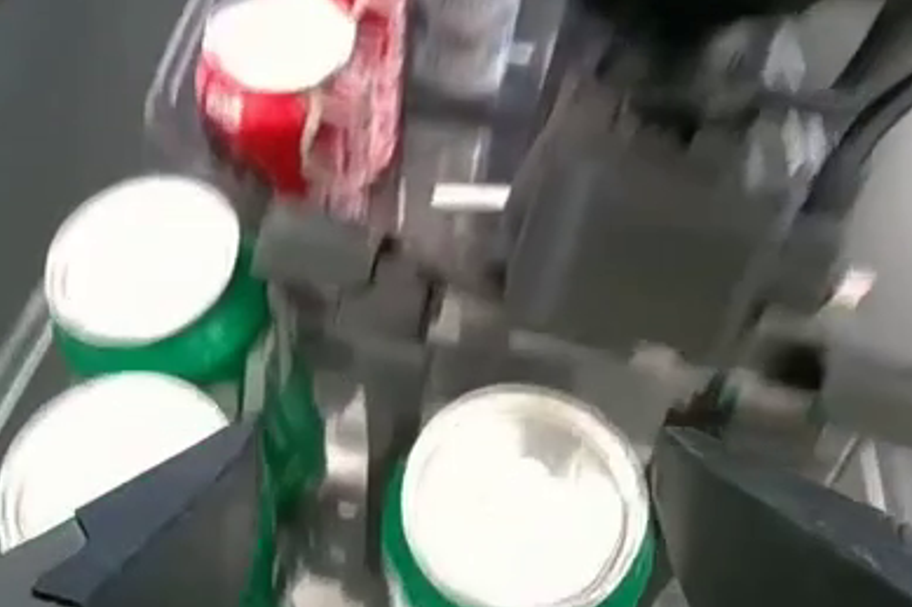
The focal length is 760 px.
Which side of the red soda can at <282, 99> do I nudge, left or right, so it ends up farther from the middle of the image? right
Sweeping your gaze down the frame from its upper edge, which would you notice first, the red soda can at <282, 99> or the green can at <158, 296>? the red soda can
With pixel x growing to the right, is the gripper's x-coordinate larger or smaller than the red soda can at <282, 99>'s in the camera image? larger
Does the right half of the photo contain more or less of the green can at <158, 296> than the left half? less
